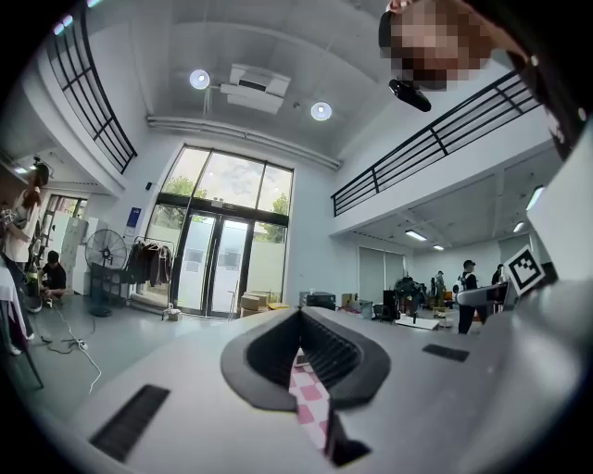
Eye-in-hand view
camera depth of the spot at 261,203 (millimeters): 3621
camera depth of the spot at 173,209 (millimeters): 2679
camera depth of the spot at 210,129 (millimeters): 2818
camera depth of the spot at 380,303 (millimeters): 4365
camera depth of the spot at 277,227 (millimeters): 3648
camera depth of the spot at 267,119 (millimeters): 3565
